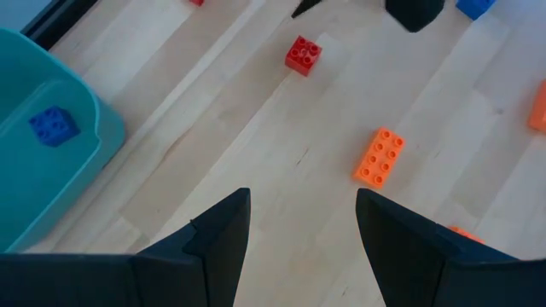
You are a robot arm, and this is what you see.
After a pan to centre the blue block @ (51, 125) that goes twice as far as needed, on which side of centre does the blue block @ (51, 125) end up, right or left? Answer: right
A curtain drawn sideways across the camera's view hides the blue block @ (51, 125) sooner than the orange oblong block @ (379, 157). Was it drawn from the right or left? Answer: left
